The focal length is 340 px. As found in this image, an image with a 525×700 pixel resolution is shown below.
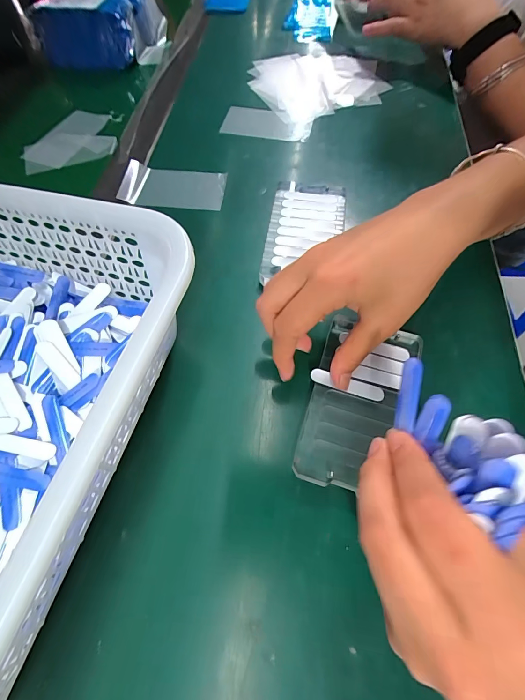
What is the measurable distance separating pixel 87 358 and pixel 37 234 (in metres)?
0.098

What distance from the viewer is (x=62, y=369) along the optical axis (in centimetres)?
23.0

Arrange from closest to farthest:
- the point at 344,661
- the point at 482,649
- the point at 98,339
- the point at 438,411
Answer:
the point at 482,649
the point at 438,411
the point at 344,661
the point at 98,339

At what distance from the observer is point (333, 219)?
0.315 metres

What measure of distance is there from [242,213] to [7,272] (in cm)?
20.4

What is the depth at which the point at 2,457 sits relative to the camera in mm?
215

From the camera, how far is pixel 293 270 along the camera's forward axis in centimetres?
20.7

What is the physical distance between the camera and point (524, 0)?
389 mm

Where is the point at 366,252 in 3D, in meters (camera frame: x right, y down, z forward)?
(0.058, -0.054, 0.188)

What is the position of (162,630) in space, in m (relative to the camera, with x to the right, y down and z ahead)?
(-0.055, 0.154, 0.191)

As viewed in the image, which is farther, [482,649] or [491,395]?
[491,395]

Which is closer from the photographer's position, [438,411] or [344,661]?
[438,411]

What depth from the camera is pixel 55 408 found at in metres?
0.221

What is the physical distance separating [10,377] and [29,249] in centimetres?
9.8

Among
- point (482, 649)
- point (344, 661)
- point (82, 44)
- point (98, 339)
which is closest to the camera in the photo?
point (482, 649)

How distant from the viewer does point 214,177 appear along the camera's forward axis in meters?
0.356

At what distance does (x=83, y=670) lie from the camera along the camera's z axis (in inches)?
7.19

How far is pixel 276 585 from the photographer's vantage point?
19.9cm

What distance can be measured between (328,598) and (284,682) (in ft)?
0.144

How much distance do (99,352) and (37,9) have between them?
499 millimetres

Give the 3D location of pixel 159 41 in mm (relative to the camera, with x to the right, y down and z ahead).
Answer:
(-152, -457, 500)

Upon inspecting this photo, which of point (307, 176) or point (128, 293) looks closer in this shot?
point (128, 293)

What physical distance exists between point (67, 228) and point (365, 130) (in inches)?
13.88
